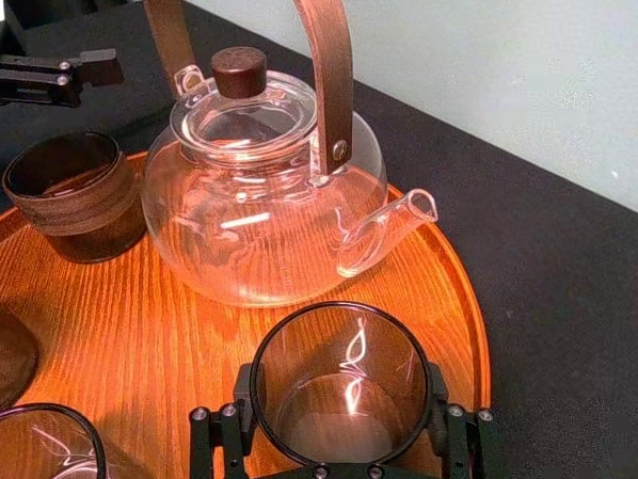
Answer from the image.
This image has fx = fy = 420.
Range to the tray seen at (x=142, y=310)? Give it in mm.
~248 millimeters
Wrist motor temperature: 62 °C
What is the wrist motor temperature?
62 °C
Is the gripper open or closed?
The gripper is partly open, with its jaws on either side of a glass cup.
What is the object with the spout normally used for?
Brewing and pouring tea
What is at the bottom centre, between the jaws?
A dark-tinted glass cup
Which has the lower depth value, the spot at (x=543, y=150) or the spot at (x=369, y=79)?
the spot at (x=543, y=150)
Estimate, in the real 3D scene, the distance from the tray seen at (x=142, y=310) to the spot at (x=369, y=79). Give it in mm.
~319 millimeters
